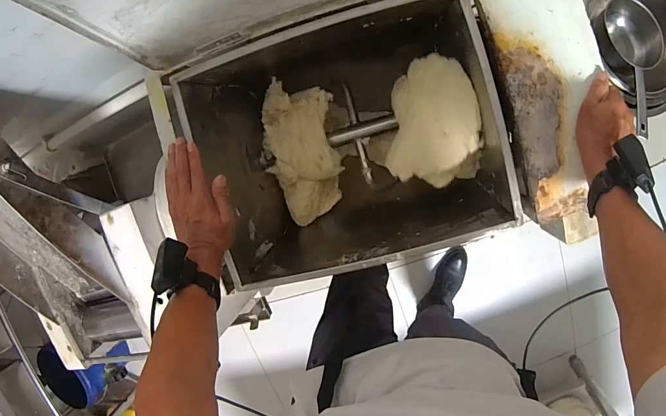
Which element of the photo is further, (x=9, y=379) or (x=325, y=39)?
(x=9, y=379)

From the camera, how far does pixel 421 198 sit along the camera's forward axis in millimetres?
754

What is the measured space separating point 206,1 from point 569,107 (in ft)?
1.495

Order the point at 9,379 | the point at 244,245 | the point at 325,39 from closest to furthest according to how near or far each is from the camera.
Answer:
the point at 244,245 → the point at 325,39 → the point at 9,379

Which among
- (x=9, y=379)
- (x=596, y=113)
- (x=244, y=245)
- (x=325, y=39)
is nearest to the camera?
(x=596, y=113)

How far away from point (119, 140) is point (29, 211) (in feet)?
2.003

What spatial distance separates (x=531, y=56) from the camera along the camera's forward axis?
42.5cm

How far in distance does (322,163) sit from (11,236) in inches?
23.59

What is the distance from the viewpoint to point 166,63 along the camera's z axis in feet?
1.564

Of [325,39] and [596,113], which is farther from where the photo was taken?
[325,39]

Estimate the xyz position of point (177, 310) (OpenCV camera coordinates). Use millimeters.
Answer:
(-173, 118, 413)

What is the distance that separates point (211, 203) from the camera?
0.497 meters

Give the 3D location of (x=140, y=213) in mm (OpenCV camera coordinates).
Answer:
(-294, 14, 562)

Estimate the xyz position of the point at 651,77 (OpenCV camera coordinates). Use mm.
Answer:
(644, -243, 579)

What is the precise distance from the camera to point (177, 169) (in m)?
0.505

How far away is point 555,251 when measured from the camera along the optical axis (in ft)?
4.145

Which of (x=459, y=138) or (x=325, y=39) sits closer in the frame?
(x=459, y=138)

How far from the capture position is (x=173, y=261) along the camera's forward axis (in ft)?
1.443

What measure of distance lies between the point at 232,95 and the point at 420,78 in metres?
0.337

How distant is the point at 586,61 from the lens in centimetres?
41.2

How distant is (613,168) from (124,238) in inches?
26.05

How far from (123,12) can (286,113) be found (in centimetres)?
37.8

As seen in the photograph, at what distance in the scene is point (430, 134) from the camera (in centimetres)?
55.8
